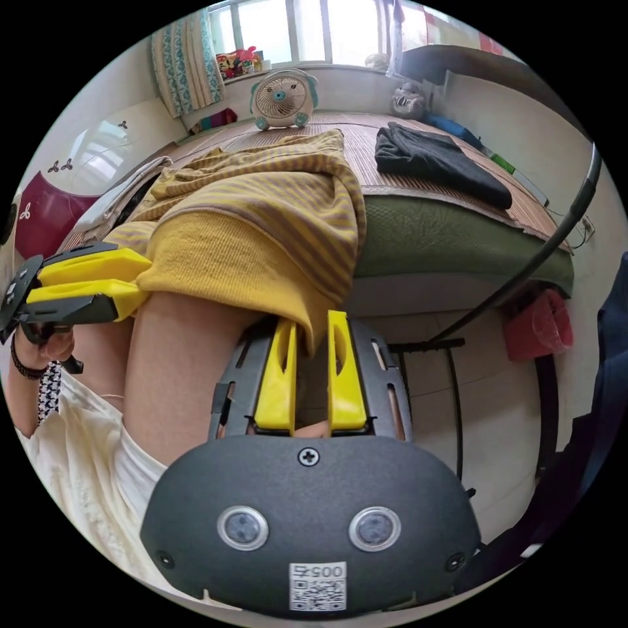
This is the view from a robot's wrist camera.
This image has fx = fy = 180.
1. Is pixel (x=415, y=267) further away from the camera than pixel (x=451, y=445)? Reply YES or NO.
NO.
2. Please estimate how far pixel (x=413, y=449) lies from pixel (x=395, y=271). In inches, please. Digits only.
13.7
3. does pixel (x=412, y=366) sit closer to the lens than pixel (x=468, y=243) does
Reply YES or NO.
NO.
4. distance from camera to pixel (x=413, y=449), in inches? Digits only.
1.8
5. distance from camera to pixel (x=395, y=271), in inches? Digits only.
13.4
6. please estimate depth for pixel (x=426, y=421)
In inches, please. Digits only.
22.1
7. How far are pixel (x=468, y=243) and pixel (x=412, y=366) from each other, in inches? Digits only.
20.5
